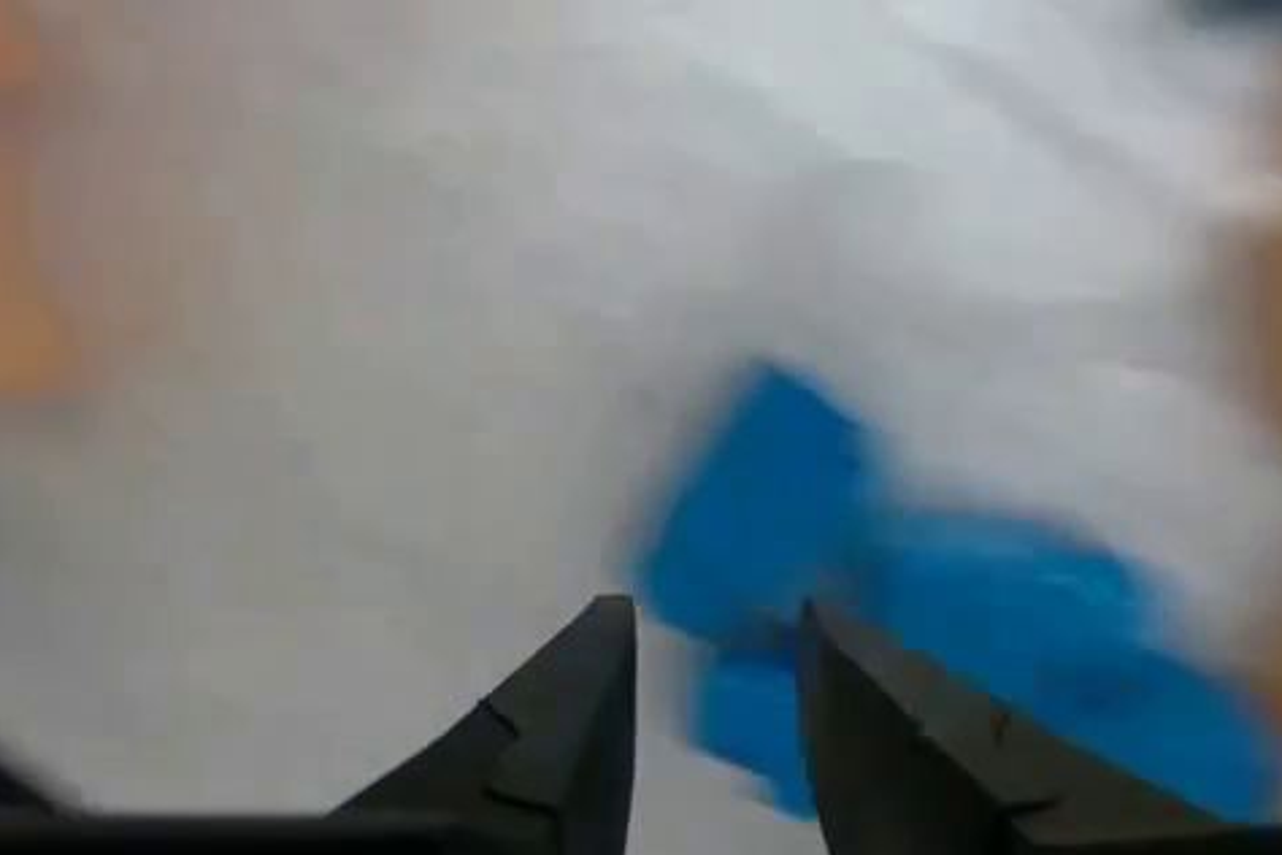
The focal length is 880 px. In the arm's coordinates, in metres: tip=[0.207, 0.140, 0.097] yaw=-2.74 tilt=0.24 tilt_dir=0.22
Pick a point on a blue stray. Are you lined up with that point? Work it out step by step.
Blue stray: pixel (915, 610)
Where the gripper would land: (785, 455)
Gap right in the image ≈ 0.029 m
Gap up in the image ≈ -0.027 m
Image right, in the arm's axes = (cos(yaw), sin(yaw)) = (cos(-2.74), sin(-2.74)) = (-0.920, -0.391)
Image up, in the arm's axes = (-sin(yaw), cos(yaw)) = (0.391, -0.920)
Move = gap right × image right + gap up × image up = 0.029 × (-0.920, -0.391) + (-0.027) × (0.391, -0.920) = (-0.037, 0.014) m
Target = tip + move = (0.207, 0.140) + (-0.037, 0.014) = (0.170, 0.154) m
Length of the move = √((-0.037)² + 0.014²) = 0.040 m
Lined up (within 0.02 m)? 0.040 ≥ 0.02, so no
